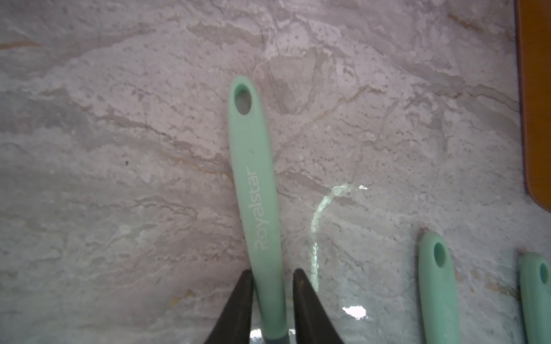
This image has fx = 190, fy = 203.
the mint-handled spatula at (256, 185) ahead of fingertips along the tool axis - 12 millimetres
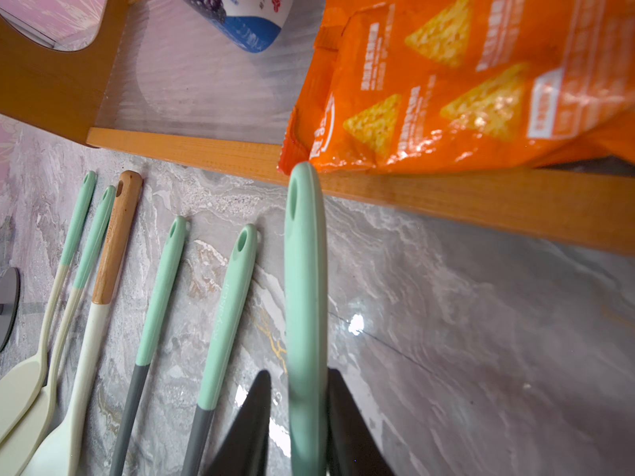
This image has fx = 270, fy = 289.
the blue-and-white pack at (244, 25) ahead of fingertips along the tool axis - 128 millimetres
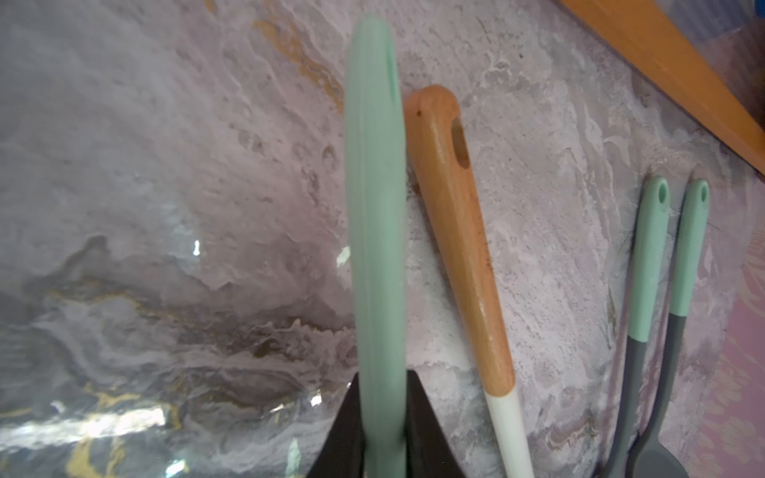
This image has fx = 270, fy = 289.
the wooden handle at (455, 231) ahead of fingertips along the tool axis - 27 millimetres
